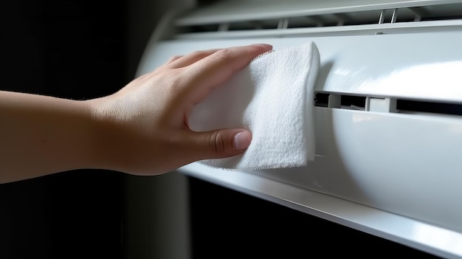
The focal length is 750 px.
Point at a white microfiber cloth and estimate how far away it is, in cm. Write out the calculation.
Pixel: (266, 109)
Endpoints: (218, 167), (316, 47)
Size in pixels = sqrt((316 - 218)^2 + (167 - 47)^2) = 155 px
True size ≈ 13.0 cm
Distance = focal length * true size / size in pixels = 750 * 13.0 / 155 = 62.9 cm
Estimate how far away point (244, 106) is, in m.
0.66
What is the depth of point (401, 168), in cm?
57.9
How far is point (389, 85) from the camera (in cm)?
58.2
